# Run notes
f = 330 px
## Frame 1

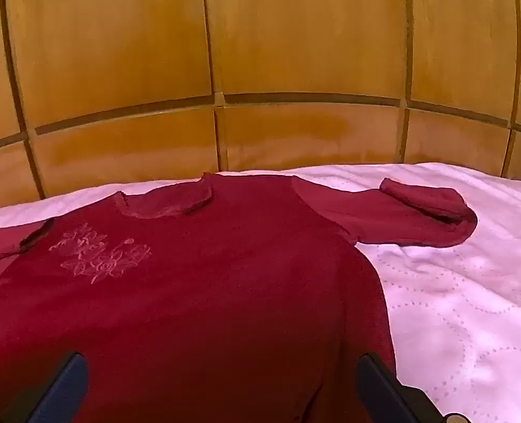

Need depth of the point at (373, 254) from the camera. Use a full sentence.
The point at (373, 254) is at a depth of 35.0 centimetres.
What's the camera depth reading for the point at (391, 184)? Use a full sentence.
The camera's distance to the point at (391, 184) comes out to 45.7 centimetres.
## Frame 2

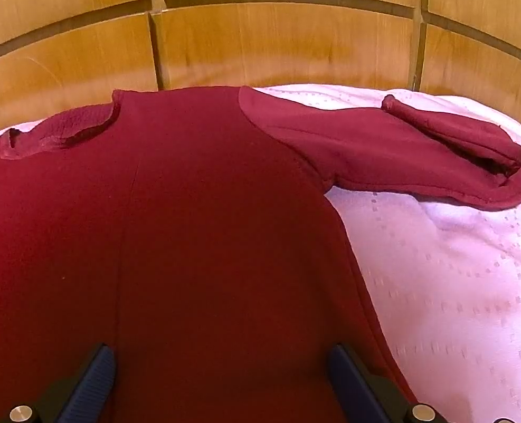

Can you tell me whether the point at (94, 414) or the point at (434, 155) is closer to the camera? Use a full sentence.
Comparing how far the point at (94, 414) and the point at (434, 155) are from the camera, the nearer is the point at (94, 414).
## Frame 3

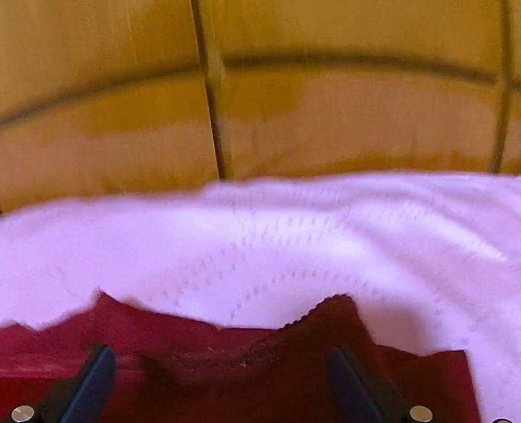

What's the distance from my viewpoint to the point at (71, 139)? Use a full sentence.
The point at (71, 139) appears at a camera distance of 34.7 centimetres.
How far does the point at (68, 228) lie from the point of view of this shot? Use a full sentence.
The camera's distance to the point at (68, 228) comes out to 28.0 centimetres.
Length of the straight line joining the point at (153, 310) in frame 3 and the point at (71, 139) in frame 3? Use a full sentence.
distance from the point at (153, 310) in frame 3 to the point at (71, 139) in frame 3 is roughly 28.8 centimetres
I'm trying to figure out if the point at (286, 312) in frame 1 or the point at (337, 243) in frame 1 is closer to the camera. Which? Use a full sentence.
Comparing the point at (286, 312) in frame 1 and the point at (337, 243) in frame 1, the smaller distance from the camera belongs to the point at (286, 312) in frame 1.
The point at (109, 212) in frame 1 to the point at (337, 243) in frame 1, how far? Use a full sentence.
The segment joining the point at (109, 212) in frame 1 and the point at (337, 243) in frame 1 has a length of 30.2 centimetres.
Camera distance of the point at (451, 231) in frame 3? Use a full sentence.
The camera depth at the point at (451, 231) in frame 3 is 23.0 centimetres.
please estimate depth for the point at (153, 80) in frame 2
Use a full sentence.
Along the camera's viewing axis, the point at (153, 80) in frame 2 is 41.6 centimetres out.
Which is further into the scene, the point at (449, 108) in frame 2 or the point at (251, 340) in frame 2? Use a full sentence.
Looking at the point at (449, 108) in frame 2 and the point at (251, 340) in frame 2, the one further back is the point at (449, 108) in frame 2.
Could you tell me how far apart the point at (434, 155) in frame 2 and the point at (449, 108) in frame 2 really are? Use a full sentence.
From the point at (434, 155) in frame 2 to the point at (449, 108) in frame 2 it is 23.4 centimetres.
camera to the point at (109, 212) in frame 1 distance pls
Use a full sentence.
The depth of the point at (109, 212) in frame 1 is 41.6 centimetres.
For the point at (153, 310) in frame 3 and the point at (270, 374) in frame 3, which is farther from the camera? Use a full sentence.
Given the point at (153, 310) in frame 3 and the point at (270, 374) in frame 3, the farther one from the lens is the point at (153, 310) in frame 3.
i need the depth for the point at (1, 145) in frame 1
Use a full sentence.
The z-distance from the camera to the point at (1, 145) in frame 1 is 49.8 centimetres.
